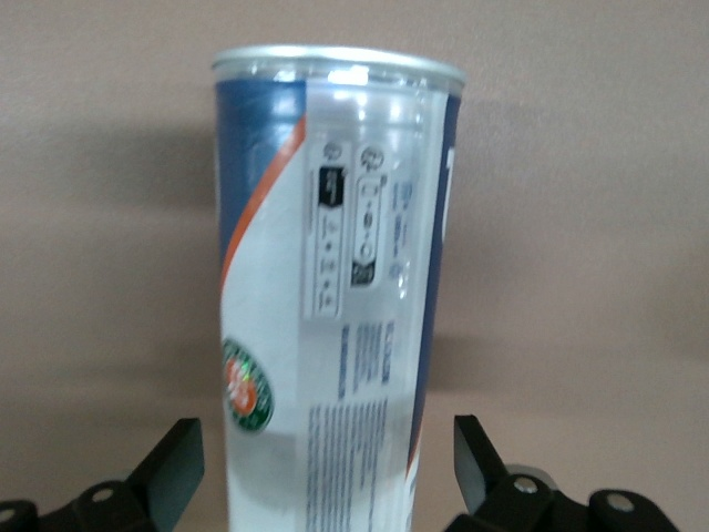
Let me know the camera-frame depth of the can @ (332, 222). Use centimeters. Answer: 10.8 centimeters
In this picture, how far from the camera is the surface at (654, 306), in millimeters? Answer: 190 millimeters
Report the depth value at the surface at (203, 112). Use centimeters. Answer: 16.7 centimeters
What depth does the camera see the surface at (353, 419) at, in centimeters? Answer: 12.5 centimeters
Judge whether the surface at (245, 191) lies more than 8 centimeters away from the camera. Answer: Yes
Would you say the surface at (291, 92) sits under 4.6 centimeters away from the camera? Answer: No
